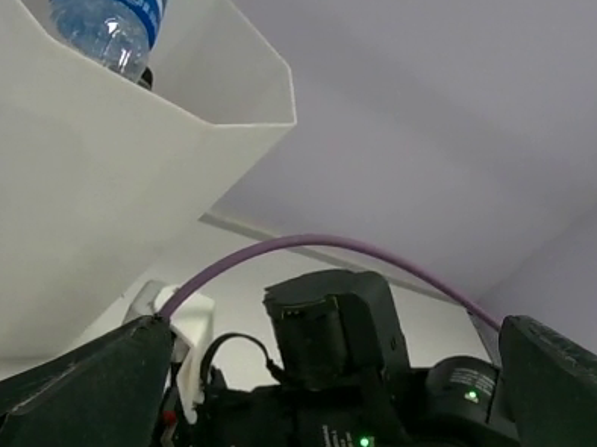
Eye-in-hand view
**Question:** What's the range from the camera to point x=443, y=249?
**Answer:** Its depth is about 96.2 centimetres.

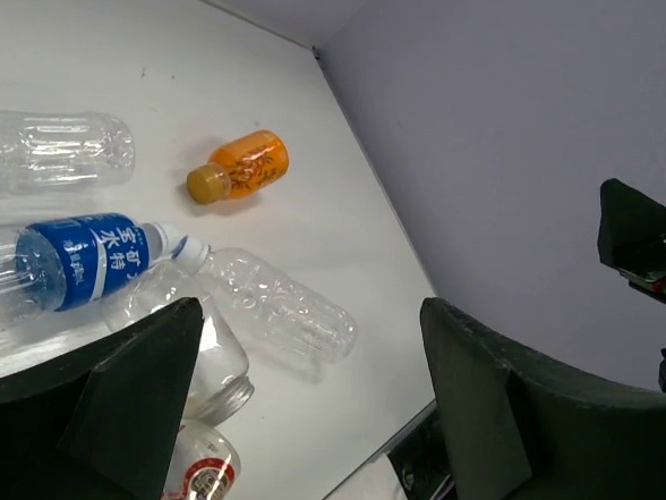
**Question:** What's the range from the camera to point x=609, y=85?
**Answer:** Its depth is about 68.9 centimetres.

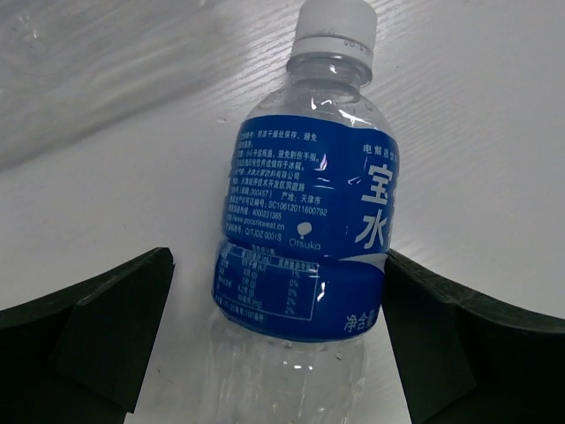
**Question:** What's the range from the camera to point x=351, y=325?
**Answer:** Its depth is about 10.5 centimetres.

